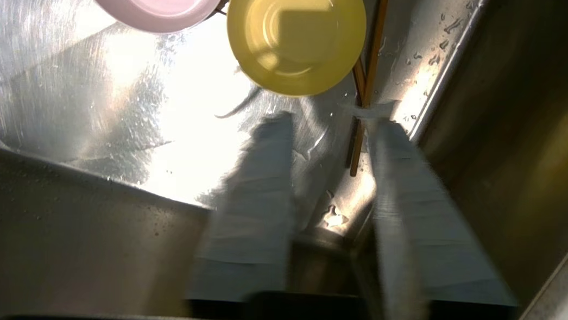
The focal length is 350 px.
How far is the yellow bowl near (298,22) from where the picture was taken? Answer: 32.6 centimeters
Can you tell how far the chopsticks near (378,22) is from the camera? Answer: 33.2 centimeters
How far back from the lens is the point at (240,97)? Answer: 35.8 centimeters
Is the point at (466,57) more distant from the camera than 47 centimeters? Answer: No
